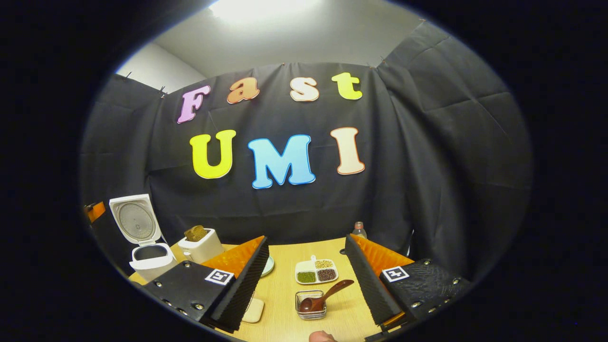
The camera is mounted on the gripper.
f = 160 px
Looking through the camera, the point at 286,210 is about 80 centimetres away.
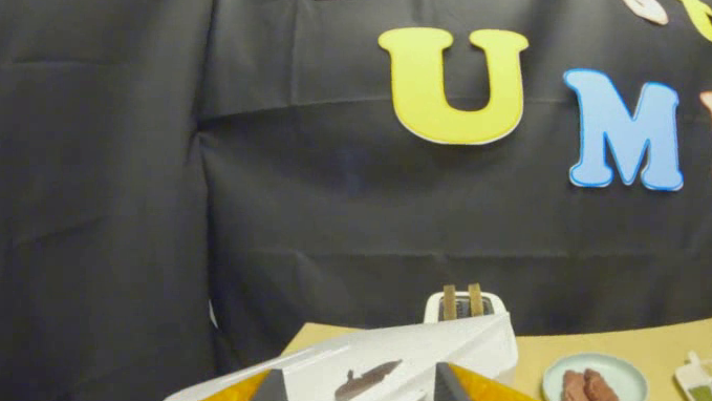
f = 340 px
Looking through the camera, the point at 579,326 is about 66 centimetres away.
